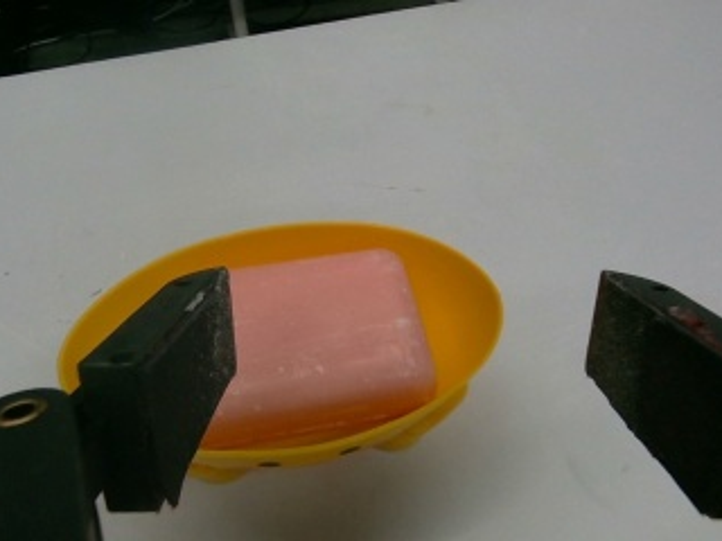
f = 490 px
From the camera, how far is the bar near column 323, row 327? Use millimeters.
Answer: 142mm
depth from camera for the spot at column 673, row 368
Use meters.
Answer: 0.076m
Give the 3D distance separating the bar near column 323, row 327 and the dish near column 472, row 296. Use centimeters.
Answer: 5.0cm
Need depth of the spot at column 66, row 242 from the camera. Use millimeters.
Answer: 229mm
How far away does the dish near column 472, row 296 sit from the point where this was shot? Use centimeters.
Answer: 15.9cm
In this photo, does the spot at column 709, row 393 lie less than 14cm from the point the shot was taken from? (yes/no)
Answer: yes
